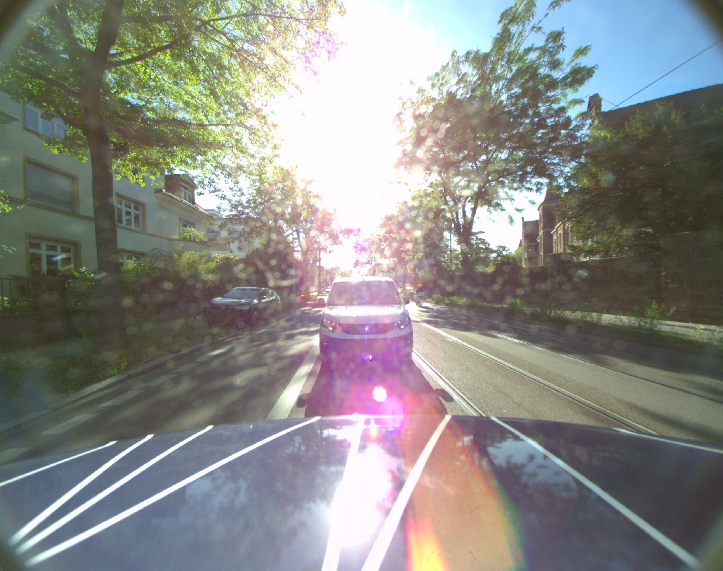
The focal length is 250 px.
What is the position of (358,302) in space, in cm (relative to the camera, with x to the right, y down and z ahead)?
(-11, 37, 668)

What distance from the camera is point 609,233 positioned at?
56.1 feet

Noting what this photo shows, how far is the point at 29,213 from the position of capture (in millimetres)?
10537

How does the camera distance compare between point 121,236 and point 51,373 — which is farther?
point 121,236

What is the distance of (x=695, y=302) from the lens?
767 centimetres

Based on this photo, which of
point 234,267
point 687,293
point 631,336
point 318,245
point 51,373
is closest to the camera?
point 51,373

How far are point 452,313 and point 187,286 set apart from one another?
47.8 feet

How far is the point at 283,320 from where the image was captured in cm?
1331

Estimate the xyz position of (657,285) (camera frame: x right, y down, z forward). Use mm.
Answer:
(9965, -84, 8604)

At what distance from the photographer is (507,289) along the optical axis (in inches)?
668

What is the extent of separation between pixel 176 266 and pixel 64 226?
5.70 m

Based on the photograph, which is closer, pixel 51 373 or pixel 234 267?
pixel 51 373

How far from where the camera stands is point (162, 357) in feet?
19.1

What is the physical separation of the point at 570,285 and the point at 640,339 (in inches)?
264

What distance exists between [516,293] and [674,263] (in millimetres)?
8066

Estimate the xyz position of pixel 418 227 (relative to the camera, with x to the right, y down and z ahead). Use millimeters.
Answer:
(5453, -5942, 24765)

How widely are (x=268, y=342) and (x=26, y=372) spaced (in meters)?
4.65

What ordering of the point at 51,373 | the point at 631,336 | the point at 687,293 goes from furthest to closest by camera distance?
1. the point at 687,293
2. the point at 631,336
3. the point at 51,373

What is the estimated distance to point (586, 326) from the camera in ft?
26.6

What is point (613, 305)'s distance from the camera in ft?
33.1

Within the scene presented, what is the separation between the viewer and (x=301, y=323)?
11849mm

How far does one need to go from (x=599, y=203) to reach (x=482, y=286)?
869 centimetres

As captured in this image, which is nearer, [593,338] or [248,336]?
[593,338]
